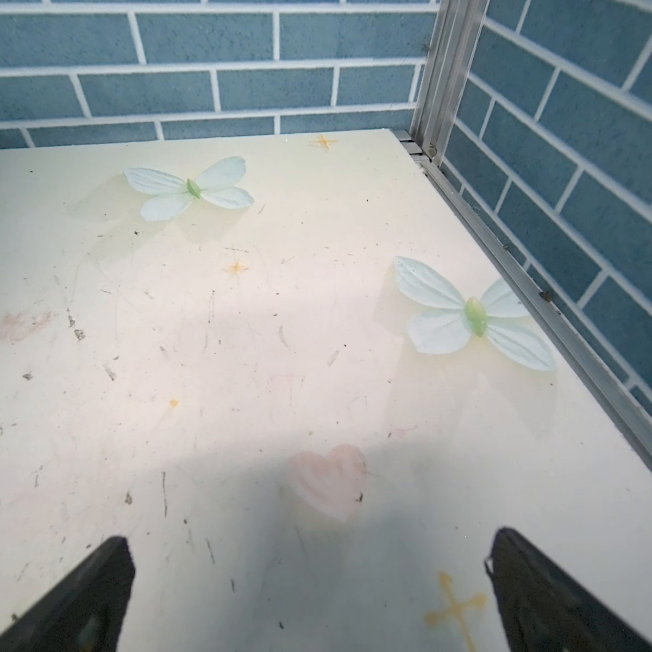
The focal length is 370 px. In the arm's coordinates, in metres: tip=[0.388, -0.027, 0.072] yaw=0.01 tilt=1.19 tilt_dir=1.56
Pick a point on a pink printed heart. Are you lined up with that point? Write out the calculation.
Pink printed heart: pixel (331, 486)
Going straight down, the gripper lands at: (297, 596)
Gap right in the image ≈ 0.015 m
Gap up in the image ≈ 0.040 m
Image right, in the arm's axes = (cos(yaw), sin(yaw)) = (cos(0.01), sin(0.01)) = (1.000, 0.010)
Image up, in the arm's axes = (-sin(yaw), cos(yaw)) = (-0.010, 1.000)
Move = gap right · image right + gap up · image up = 0.015 · (1.000, 0.010) + 0.040 · (-0.010, 1.000) = (0.015, 0.040) m
New position = tip + move = (0.388, -0.027) + (0.015, 0.040) = (0.403, 0.013) m
Distance to move = √(0.015² + 0.040²) = 0.043 m
Lined up (within 0.02 m)? 0.043 ≥ 0.02, so no
